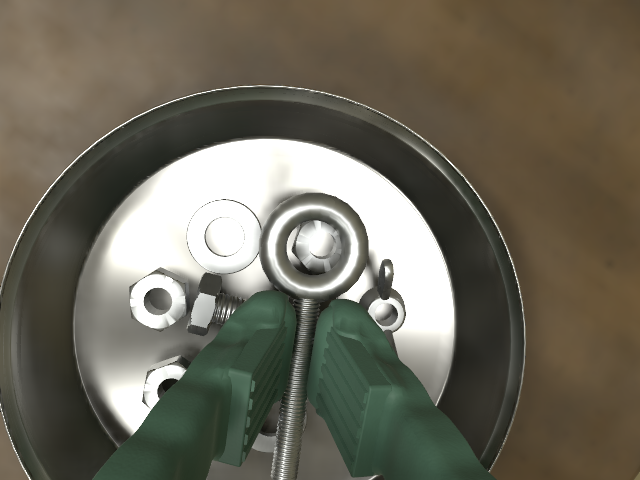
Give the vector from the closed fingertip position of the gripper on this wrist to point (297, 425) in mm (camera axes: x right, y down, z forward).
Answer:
(-1, 23, -3)

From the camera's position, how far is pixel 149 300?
193 mm

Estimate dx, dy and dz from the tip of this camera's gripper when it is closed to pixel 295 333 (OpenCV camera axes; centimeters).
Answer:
(-0.2, -0.4, -0.4)

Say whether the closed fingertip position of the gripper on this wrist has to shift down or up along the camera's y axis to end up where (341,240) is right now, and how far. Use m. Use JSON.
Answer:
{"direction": "up", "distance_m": 0.030}

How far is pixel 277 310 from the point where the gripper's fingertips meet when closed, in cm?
2.2

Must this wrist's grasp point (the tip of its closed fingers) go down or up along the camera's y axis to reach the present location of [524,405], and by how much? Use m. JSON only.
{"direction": "down", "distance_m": 0.031}

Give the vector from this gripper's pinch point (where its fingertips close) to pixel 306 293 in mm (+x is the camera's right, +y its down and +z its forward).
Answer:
(2, -15, -6)

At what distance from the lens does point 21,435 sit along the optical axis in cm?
16.6

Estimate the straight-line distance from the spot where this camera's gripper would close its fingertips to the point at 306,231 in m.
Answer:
0.035

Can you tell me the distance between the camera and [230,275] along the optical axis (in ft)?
0.639

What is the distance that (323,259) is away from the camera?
18.7 cm

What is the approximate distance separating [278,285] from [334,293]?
16mm

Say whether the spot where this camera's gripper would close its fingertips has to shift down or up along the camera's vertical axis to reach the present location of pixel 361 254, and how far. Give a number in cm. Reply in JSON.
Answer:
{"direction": "up", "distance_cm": 2.6}

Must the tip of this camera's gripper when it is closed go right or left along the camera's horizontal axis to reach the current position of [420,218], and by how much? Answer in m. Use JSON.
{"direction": "right", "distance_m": 0.039}

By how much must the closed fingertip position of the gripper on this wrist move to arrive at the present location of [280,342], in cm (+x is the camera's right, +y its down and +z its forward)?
(-0.5, -0.4, -2.1)

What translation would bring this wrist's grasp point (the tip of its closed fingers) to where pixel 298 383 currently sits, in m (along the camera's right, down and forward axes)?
(-0.001, 0.011, -0.004)

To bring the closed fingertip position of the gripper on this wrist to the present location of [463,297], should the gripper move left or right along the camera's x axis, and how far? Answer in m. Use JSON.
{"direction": "right", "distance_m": 0.053}

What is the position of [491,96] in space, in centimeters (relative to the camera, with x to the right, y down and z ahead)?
(6.0, -5.0, 20.9)

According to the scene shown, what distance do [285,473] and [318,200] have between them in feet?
0.261
